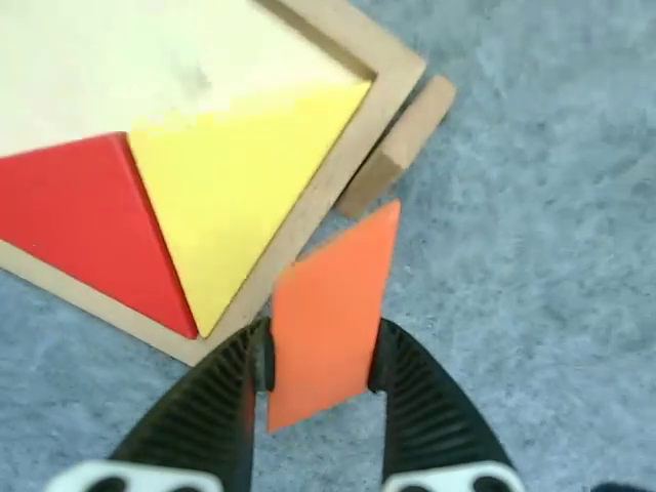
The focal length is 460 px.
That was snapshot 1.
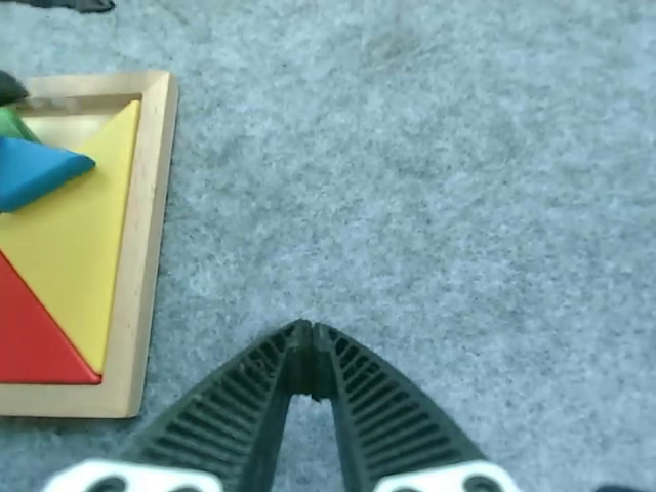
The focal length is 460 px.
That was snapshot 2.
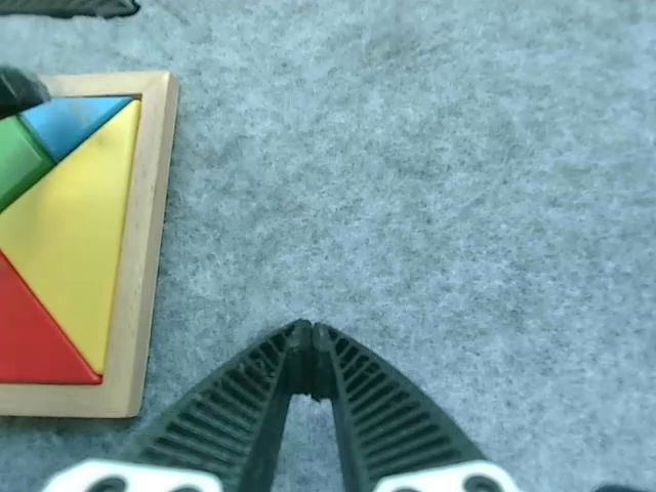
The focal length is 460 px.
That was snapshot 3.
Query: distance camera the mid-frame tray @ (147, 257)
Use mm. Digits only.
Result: 150
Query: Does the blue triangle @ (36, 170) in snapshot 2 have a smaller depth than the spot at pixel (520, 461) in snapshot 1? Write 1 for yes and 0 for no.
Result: 1
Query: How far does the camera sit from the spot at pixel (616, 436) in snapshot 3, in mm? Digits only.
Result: 129
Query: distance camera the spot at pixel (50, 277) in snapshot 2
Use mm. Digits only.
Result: 149
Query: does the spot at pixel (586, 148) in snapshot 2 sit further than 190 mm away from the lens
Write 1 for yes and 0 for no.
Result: 0
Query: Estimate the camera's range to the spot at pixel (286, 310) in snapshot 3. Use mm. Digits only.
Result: 148
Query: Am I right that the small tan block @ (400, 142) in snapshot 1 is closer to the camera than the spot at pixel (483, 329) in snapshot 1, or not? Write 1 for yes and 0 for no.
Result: 1
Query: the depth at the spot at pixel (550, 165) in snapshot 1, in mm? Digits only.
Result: 137
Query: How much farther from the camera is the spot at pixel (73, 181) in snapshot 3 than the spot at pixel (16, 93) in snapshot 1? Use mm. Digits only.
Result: 29
